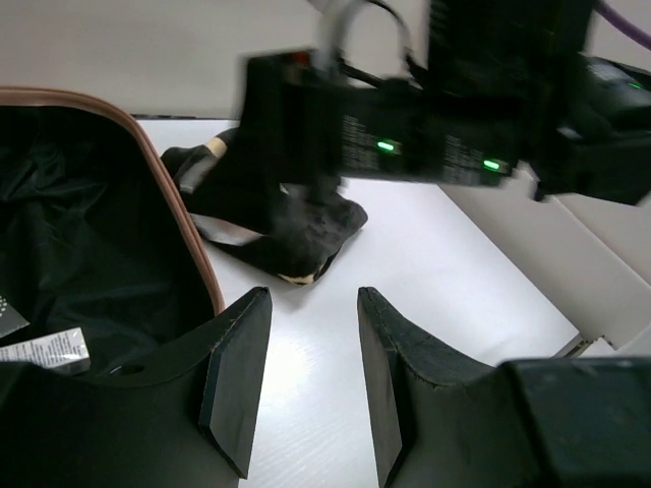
Looking at the spot at pixel (219, 217) and the spot at pixel (506, 22), the one further back is the spot at pixel (219, 217).
The camera sees the spot at pixel (308, 362) at a depth of 50cm.
Out of the spot at pixel (85, 361) and the spot at pixel (186, 157), the one further from the camera is the spot at pixel (186, 157).
In the depth comparison of the spot at pixel (48, 352) and the spot at pixel (94, 56), the closer one is the spot at pixel (48, 352).
The real-world distance between the spot at pixel (308, 362) and the spot at pixel (85, 361) is approximately 25cm.
